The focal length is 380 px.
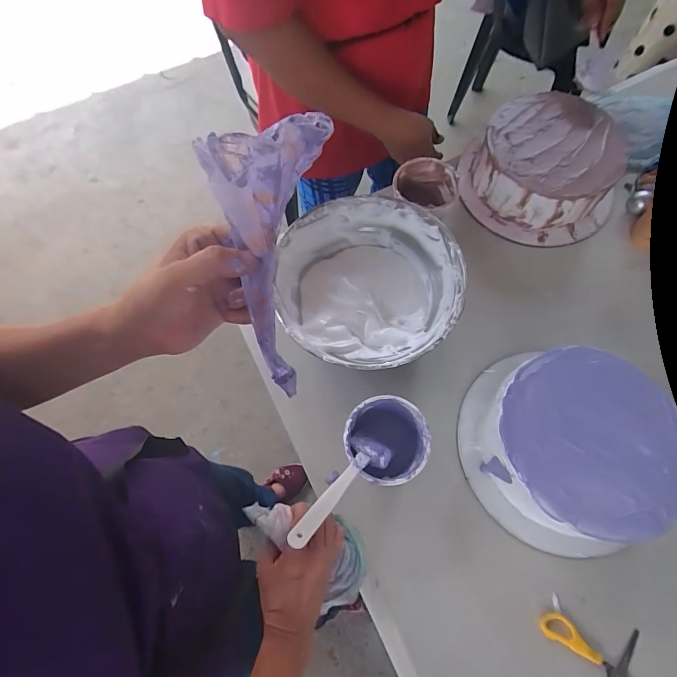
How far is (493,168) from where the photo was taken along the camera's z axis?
543mm

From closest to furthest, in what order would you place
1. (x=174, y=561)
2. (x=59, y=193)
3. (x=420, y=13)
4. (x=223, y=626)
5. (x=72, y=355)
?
(x=72, y=355) < (x=174, y=561) < (x=223, y=626) < (x=420, y=13) < (x=59, y=193)

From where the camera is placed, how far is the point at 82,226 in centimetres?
149.6

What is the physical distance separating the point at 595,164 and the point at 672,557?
48.9cm

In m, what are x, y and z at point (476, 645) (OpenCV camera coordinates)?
(0.150, 0.334, 0.412)

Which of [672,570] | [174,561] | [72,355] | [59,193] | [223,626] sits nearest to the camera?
[72,355]

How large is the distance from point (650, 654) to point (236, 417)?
1.042 m

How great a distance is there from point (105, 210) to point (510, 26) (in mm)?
1579

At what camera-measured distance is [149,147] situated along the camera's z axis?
1.576 m

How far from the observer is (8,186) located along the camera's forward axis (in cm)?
152.9

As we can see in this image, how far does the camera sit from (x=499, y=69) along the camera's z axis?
152.8cm

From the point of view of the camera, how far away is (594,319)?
1.777 ft

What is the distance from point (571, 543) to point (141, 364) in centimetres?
124.2

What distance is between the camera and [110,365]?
285 millimetres

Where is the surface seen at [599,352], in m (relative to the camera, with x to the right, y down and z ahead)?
(0.301, 0.016, 0.437)

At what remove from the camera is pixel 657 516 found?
0.371 meters

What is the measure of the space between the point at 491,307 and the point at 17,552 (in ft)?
1.830

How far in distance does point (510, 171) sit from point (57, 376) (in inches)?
22.66

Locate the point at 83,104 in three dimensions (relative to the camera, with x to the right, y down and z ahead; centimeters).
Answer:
(-107.8, -98.8, 159.7)

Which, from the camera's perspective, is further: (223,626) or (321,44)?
(321,44)

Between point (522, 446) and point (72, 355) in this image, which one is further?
point (522, 446)

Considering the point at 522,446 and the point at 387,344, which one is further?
the point at 387,344

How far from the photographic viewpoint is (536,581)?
1.397ft
